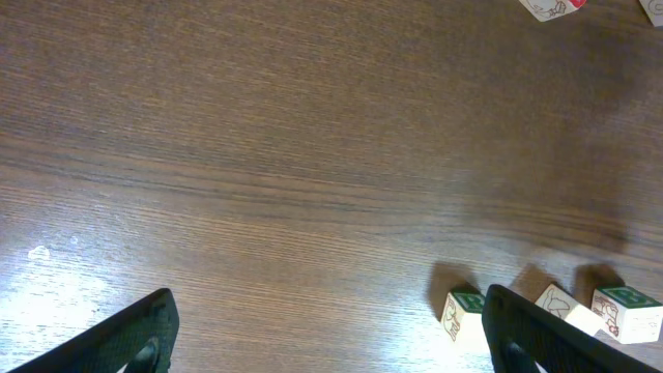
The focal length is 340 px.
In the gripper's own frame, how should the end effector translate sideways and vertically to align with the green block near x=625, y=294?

9.2 inches to the right / 4.8 inches down

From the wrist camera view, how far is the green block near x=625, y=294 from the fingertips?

Approx. 11.5 inches

